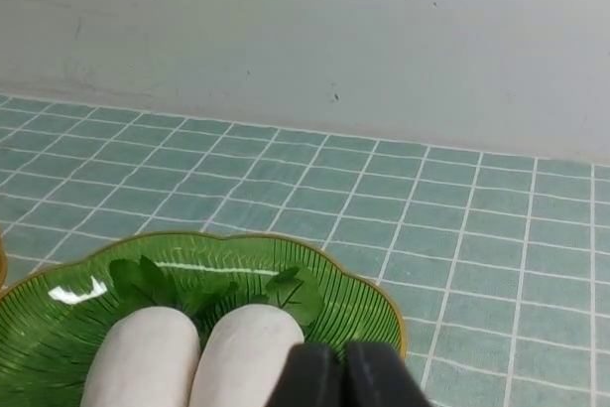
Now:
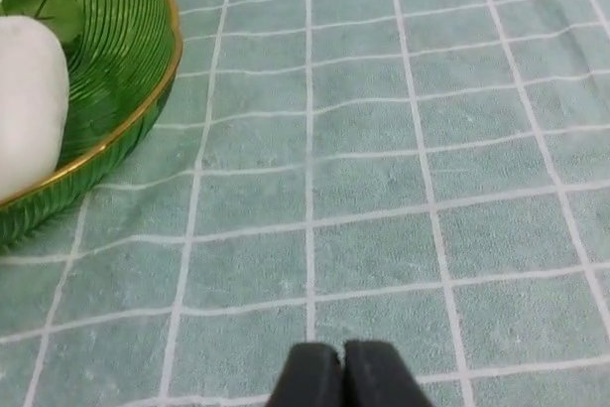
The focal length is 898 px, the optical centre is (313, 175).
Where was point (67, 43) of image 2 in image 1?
[304, 326]
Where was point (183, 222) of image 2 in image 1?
out of view
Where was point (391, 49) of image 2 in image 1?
out of view
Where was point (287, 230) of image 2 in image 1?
out of view
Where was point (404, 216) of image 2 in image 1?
out of view
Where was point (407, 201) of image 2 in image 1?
out of view
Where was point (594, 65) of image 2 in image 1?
out of view
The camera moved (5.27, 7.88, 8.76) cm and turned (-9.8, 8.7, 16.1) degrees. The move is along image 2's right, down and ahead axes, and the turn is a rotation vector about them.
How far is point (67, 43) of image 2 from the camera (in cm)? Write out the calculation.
Match in image 1: (304, 326)
Lens distortion: small
Without the rotation = (304, 326) rotated by (9.8, -8.7, -16.1) degrees = (190, 189)
Parallax in y = 189 - 43 = 146 px
Pixels from centre = 189 - 175 = 14 px
Depth = (focal length * move down - pixels from centre * move ahead) / parallax = (898 * 7.88 - 14 * 8.76) / 146 = (7076.24 - 122.64) / 146 = 6953.6 / 146 = 47.6 cm
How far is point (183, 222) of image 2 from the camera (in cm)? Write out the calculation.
Match in image 1: out of view, so can't triangulate
Depth by eye ~ 35.9 cm
